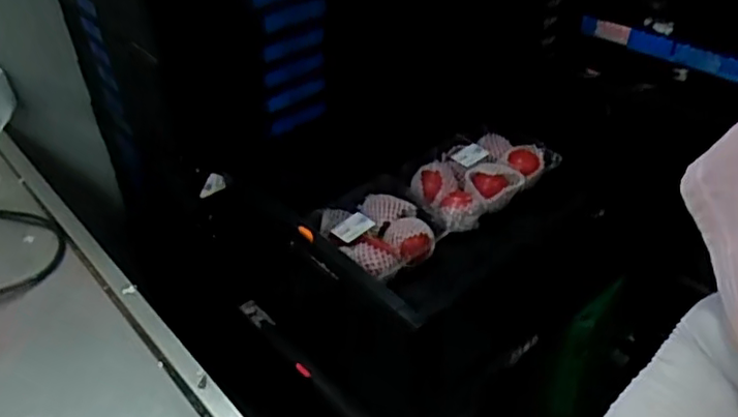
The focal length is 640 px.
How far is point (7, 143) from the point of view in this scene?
92.1 cm

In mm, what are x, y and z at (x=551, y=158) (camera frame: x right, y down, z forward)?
(336, -91, 1171)

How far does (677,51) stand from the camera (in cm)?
125.4

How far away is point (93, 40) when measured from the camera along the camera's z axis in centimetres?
95.6

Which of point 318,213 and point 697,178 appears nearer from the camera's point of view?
point 697,178

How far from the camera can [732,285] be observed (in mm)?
320

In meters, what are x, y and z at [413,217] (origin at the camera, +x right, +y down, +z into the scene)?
(0.073, 0.015, 1.033)

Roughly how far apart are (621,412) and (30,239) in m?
0.709

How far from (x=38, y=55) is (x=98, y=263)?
50.5cm

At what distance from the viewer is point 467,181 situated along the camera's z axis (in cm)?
110.4

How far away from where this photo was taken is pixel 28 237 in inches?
31.14

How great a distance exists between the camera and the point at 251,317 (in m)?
0.975

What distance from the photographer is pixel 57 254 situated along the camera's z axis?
0.758 m

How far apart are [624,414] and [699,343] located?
2.33 inches

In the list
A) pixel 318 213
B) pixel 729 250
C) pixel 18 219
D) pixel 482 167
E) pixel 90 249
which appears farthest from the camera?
pixel 482 167

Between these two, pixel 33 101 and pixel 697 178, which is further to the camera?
pixel 33 101

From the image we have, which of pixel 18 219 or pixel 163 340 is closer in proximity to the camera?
pixel 163 340

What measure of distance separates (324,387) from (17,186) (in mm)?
505

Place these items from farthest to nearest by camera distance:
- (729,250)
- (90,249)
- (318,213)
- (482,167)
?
(482,167) → (318,213) → (90,249) → (729,250)

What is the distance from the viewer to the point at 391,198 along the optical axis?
107.6 cm

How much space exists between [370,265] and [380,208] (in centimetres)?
14.7

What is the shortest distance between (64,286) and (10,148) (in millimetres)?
321

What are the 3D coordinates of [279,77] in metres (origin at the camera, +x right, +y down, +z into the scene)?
(-0.125, -0.184, 0.891)
